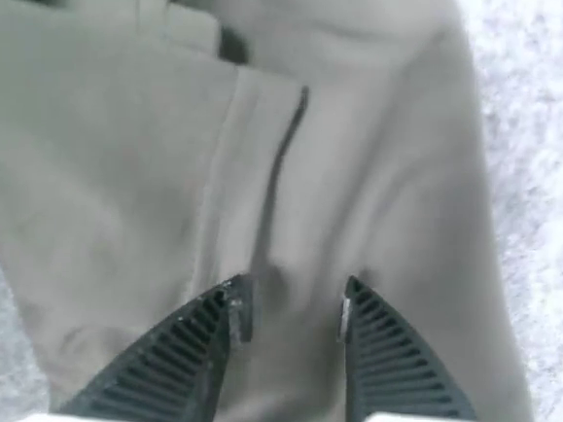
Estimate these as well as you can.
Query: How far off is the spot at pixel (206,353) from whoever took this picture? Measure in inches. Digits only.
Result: 3.9
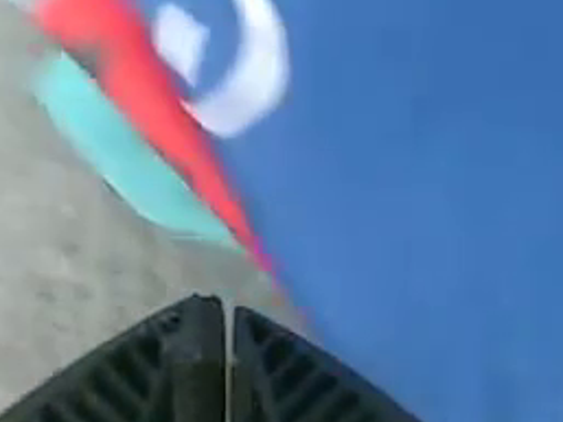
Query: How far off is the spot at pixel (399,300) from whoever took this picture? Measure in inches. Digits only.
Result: 7.1
